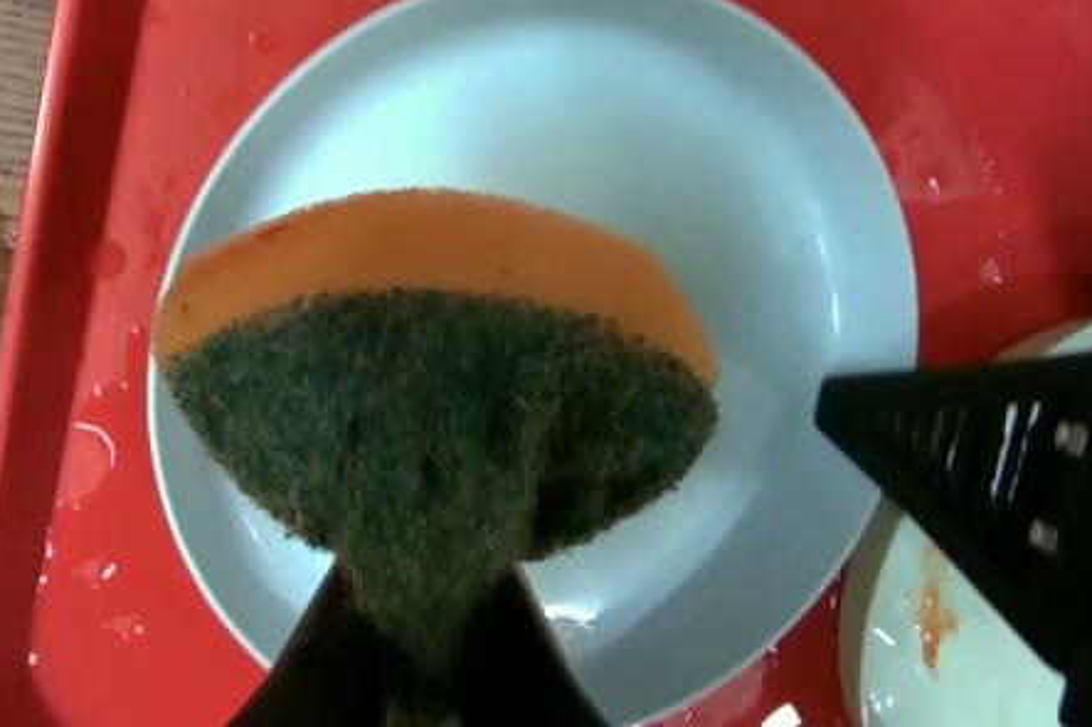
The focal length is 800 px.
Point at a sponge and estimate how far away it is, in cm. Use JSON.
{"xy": [440, 361], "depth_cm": 7.6}
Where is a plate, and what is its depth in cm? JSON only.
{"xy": [578, 87], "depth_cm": 19.1}
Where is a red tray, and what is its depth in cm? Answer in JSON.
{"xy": [999, 11], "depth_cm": 21.7}
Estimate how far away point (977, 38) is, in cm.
21.7
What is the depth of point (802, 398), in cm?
21.7
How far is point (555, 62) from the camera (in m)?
0.189
